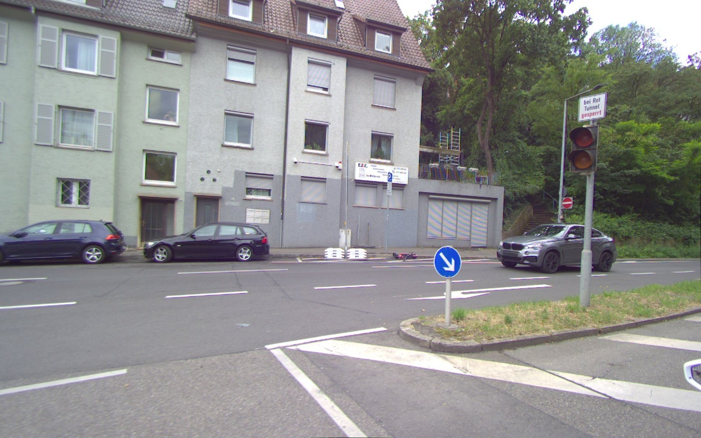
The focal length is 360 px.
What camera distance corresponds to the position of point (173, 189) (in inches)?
649

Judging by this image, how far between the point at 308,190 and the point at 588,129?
13869 mm

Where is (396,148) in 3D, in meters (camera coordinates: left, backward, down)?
(-2.45, -20.32, -4.00)

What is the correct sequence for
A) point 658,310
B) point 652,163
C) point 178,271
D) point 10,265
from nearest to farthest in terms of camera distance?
point 658,310, point 178,271, point 10,265, point 652,163

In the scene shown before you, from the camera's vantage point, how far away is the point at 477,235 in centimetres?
2251

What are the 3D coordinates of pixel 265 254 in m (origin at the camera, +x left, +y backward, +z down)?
(3.76, -15.43, 1.36)

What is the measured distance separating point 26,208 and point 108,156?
11.6ft

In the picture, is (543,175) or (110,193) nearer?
(110,193)

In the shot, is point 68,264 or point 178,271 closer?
point 178,271

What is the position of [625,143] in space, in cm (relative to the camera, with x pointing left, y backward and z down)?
(-1930, -2547, -533)

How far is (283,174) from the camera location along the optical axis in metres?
18.0

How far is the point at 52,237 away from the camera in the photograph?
457 inches

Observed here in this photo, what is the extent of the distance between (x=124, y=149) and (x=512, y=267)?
654 inches

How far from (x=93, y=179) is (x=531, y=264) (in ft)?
59.2

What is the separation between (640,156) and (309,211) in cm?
2402

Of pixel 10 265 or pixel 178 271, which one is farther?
pixel 10 265

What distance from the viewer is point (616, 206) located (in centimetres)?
2584

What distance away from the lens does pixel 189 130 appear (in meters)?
16.7

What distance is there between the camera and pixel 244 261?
12.7 meters

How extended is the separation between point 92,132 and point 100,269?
25.7ft

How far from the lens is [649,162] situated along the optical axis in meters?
23.1

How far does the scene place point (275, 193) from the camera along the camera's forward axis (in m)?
18.1

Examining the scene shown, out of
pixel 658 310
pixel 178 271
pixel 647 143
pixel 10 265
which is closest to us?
pixel 658 310
